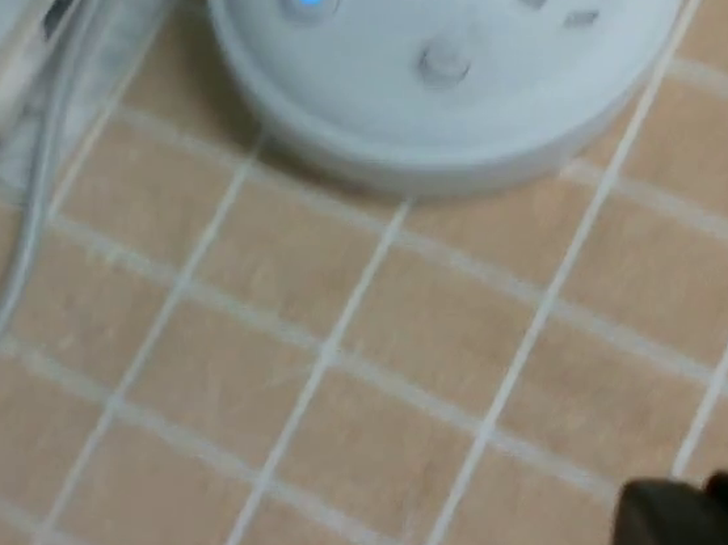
The spot at pixel (96, 540) — depth?
Answer: Its depth is about 326 mm.
does the spot at pixel (615, 8) sit further than 500 mm away from the lens
Answer: No
How far off is the spot at pixel (340, 231) from whoever took this picture?
Answer: Roughly 347 mm from the viewpoint.
If I'm looking through this camera, how far away is the spot at pixel (388, 537)?
Answer: The camera is 324 mm from the spot at pixel (388, 537).
